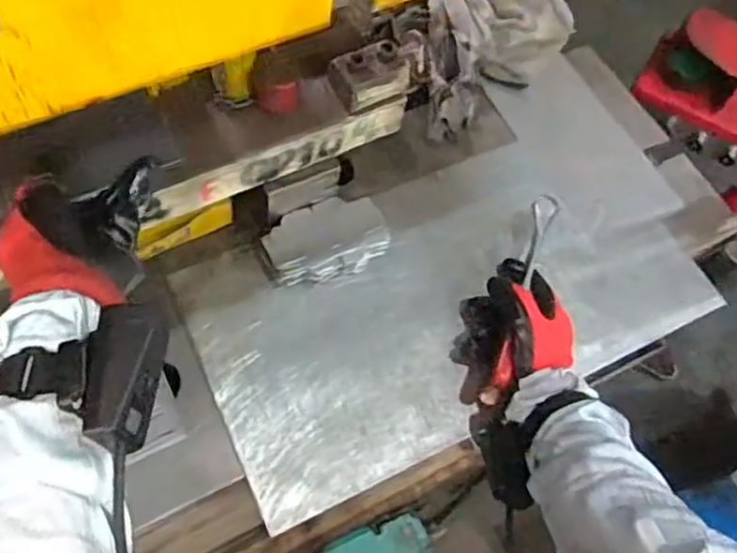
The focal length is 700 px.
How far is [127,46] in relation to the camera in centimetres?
25.6

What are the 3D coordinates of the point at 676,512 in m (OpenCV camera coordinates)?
(0.184, 0.141, 0.438)

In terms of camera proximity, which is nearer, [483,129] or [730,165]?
[483,129]

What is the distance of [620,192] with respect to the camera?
781 mm

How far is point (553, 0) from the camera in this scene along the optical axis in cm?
85.0

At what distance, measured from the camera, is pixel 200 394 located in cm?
62.7

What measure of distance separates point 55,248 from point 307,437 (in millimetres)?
308

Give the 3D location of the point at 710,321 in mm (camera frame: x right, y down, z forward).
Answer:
(872, 114, 1848)

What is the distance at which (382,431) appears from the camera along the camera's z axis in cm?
63.5

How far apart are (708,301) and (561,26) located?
36.2 cm

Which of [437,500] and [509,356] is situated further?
[437,500]

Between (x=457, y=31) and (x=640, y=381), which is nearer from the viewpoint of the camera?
(x=457, y=31)

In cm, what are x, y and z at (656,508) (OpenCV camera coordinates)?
(17.4, 14.0, 44.1)

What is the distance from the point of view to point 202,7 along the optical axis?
0.855ft

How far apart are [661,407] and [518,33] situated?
1.34 m

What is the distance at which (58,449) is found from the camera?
0.33 metres

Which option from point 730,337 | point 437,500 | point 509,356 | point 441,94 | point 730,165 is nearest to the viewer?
point 509,356

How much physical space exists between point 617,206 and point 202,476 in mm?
512

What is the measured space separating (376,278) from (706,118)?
80.5 centimetres

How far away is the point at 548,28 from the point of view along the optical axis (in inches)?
32.98

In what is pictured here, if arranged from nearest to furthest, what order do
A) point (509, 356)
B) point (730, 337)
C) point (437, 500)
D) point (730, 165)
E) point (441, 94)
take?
point (509, 356) < point (441, 94) < point (730, 165) < point (437, 500) < point (730, 337)

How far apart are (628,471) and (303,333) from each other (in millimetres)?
304

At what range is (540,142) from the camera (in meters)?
0.80
